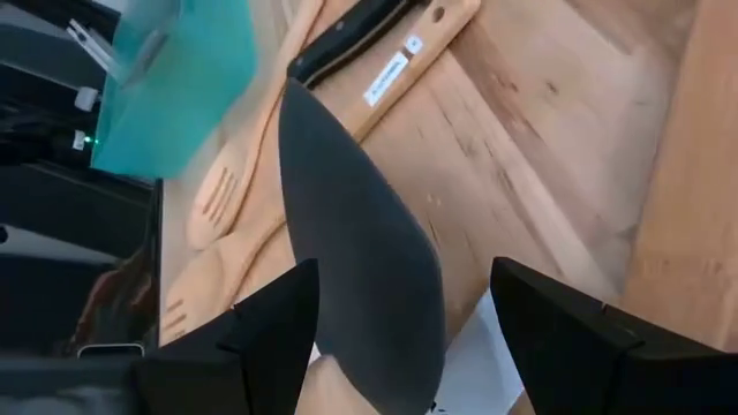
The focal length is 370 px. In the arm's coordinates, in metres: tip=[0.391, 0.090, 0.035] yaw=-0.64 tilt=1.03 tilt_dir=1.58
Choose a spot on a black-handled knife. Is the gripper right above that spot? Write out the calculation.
Black-handled knife: pixel (331, 42)
Going straight down, the gripper lands at: (412, 270)
Gap right in the image ~ -0.066 m
Gap up in the image ~ 0.148 m
Image right, in the arm's axes = (cos(yaw), sin(yaw)) = (cos(-0.64), sin(-0.64)) = (0.802, -0.597)
Image up, in the arm's axes = (-sin(yaw), cos(yaw)) = (0.597, 0.802)
Move = gap right * image right + gap up * image up = -0.066 * (0.802, -0.597) + 0.148 * (0.597, 0.802) = (0.035, 0.158) m
Goal = tip + move = (0.391, 0.090) + (0.035, 0.158) = (0.426, 0.248) m
Length of the move = sqrt(0.035**2 + 0.158**2) = 0.162 m
Lined up (within 0.02 m)? 0.162 >= 0.02, so no
